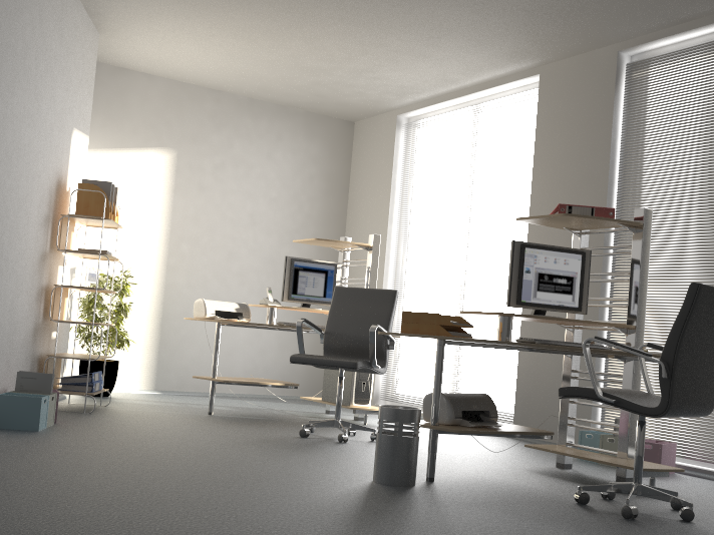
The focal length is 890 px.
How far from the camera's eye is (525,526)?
3.50 meters

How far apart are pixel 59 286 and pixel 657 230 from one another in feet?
13.7

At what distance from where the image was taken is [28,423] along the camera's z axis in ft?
16.5

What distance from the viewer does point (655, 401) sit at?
4.14 metres

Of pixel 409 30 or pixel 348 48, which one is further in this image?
pixel 348 48

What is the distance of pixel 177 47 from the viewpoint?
7.52 meters

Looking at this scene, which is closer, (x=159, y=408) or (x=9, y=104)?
(x=9, y=104)

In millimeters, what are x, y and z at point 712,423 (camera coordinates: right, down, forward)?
(2240, 984, 5607)

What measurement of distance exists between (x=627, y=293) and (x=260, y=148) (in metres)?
4.18

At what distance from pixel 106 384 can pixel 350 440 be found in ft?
8.56

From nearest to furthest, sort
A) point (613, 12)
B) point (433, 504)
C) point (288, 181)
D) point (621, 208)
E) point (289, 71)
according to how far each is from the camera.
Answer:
point (433, 504) → point (613, 12) → point (621, 208) → point (289, 71) → point (288, 181)

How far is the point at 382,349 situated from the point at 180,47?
128 inches

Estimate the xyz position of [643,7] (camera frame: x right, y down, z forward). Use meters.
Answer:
(1.87, -1.69, 5.88)

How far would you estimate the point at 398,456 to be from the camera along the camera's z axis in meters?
4.20

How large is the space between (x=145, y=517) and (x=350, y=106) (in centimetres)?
645

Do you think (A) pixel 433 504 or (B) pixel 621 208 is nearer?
(A) pixel 433 504

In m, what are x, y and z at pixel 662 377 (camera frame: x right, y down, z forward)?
(1.32, 0.48, 3.86)

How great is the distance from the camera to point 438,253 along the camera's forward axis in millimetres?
8394

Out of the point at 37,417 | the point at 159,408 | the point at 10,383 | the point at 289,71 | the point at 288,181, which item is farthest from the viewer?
the point at 288,181

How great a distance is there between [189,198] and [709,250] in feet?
15.8

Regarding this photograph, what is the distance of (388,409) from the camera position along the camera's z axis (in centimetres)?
424

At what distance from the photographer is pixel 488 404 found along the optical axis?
15.7ft

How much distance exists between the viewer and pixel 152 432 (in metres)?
5.43
